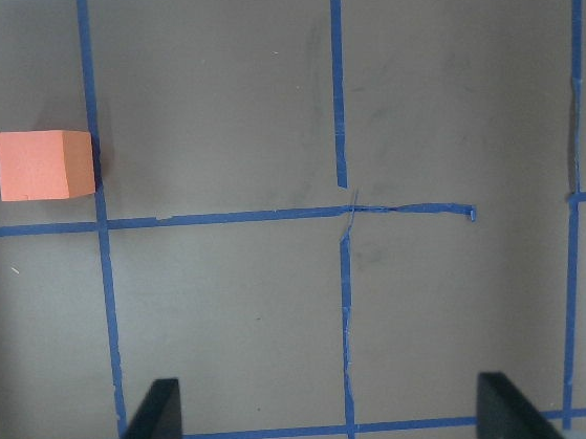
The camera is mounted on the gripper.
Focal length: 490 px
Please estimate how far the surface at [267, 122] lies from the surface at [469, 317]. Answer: 291 millimeters
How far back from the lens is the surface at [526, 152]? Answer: 488 millimeters
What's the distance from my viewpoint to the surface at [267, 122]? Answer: 478 millimeters
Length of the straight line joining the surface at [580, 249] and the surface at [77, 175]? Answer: 503 millimeters
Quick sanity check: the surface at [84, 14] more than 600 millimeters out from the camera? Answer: No
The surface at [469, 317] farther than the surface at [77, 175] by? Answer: 72 millimeters
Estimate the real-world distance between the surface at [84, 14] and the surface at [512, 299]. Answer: 513 millimeters
